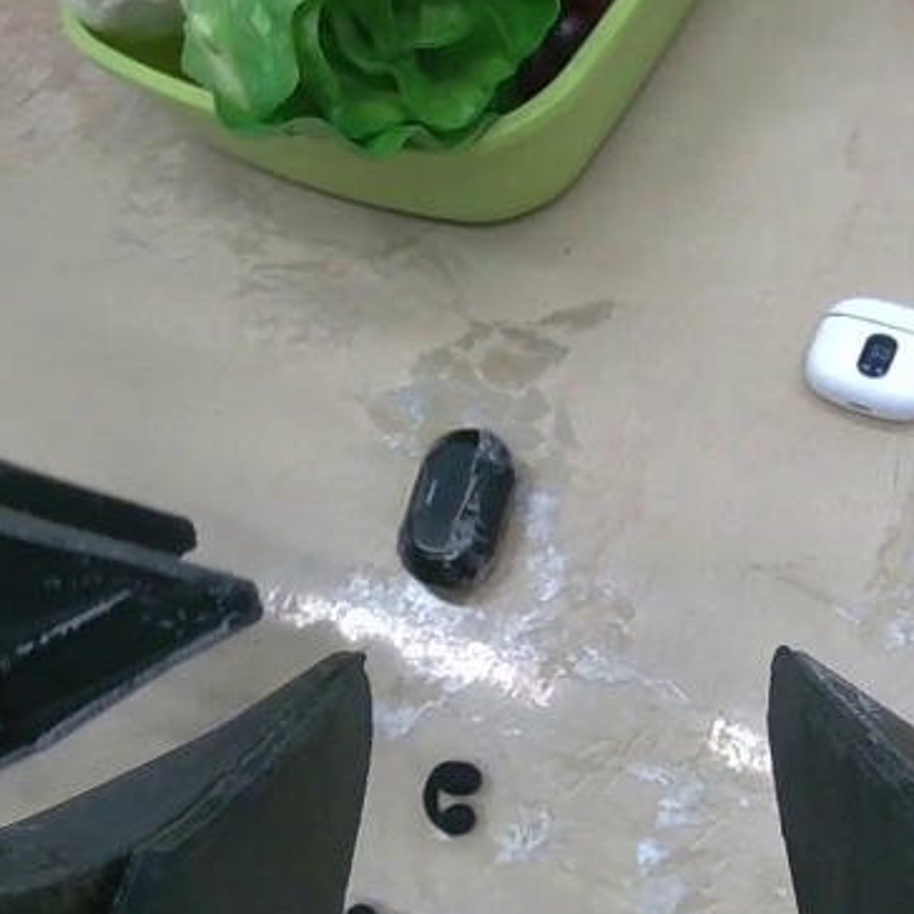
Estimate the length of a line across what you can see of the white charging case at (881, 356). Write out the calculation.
Physical size ≈ 4.4 cm
Edges: (863, 414), (898, 306)
Apparent size = √((898 - 863)² + (414 - 306)²) = 114 px
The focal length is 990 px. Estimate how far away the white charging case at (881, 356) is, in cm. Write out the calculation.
Depth = focal length · physical size / apparent size = 990 · 4.4 / 114 = 38.2 cm
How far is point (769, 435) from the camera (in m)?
0.395
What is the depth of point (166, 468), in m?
0.444
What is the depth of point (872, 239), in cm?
41.8
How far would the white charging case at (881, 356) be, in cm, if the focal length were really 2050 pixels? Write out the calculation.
Depth = focal length · physical size / apparent size = 2050 · 4.4 / 114 = 79.1 cm
